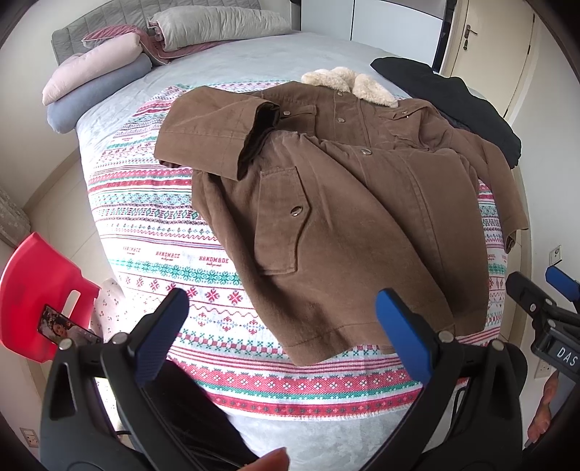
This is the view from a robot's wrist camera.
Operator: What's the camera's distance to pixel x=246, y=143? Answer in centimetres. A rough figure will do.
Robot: 29 cm
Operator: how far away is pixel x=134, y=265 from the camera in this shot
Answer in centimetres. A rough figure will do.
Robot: 27 cm
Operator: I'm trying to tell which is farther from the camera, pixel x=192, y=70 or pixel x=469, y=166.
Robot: Pixel x=192, y=70
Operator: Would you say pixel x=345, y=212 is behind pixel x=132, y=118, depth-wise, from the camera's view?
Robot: No
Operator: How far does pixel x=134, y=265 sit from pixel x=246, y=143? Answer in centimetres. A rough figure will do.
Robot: 24 cm
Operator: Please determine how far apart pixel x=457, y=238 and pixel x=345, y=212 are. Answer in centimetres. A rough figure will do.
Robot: 14 cm
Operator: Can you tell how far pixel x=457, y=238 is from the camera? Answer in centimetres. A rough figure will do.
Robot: 19 cm
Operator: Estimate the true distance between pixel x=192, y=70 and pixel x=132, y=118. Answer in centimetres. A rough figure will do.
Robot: 42 cm
